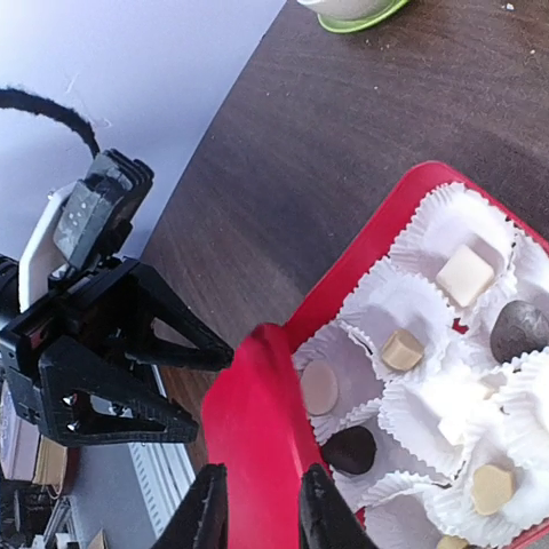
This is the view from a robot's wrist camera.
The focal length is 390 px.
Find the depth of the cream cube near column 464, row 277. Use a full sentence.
The cream cube near column 464, row 277 sits 19.7 centimeters from the camera.

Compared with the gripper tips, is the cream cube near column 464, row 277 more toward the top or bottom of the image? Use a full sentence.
The cream cube near column 464, row 277 is closer to the top edge than the gripper tips.

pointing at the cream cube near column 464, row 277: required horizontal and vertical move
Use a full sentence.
To aim the arm at the cream cube near column 464, row 277, jog it 11.5 centimeters right and 0.5 centimeters up.

